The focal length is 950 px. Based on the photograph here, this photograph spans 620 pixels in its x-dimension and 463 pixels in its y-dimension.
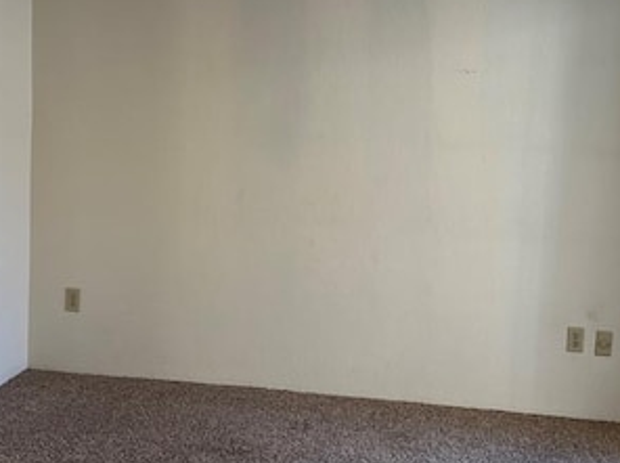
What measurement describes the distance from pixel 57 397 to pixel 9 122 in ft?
4.07

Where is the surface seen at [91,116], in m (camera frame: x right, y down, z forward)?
(-1.01, -0.54, 4.41)

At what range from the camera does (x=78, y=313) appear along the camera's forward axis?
15.1ft

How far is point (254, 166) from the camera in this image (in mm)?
4336

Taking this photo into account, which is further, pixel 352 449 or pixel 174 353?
pixel 174 353

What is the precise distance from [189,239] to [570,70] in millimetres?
1869

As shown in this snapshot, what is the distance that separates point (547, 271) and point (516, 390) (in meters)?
0.57

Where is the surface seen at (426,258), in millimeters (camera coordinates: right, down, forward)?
(524, 121, 4293)

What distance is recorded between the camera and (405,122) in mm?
4206

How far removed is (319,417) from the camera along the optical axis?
13.6ft

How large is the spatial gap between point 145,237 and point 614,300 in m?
2.15

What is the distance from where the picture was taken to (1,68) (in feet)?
13.6

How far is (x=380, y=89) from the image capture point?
4.20 metres

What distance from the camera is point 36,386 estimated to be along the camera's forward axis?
439cm

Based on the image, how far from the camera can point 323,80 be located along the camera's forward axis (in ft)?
13.9

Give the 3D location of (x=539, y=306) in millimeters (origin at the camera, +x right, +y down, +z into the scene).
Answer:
(1022, 334, 4243)

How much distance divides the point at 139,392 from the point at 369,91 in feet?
5.64

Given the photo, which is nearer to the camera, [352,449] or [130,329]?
[352,449]

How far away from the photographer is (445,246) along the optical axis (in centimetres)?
427

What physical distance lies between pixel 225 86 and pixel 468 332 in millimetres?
1562
